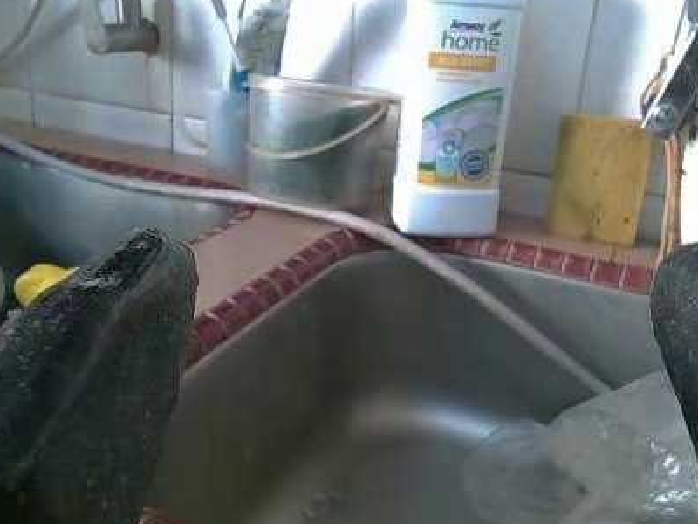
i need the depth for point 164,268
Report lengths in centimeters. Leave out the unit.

8.8

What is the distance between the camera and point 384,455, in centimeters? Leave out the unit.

52.5

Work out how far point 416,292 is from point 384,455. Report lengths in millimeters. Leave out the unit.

123

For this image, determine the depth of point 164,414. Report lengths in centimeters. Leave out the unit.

8.9

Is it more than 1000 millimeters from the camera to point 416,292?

No

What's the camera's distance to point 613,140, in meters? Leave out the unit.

0.491

